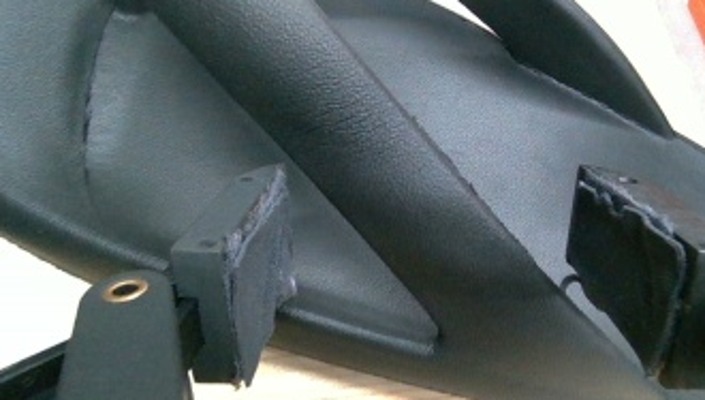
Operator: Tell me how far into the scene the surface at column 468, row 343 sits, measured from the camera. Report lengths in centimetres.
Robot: about 9.1 centimetres
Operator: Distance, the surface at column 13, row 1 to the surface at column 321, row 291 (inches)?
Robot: about 4.3 inches
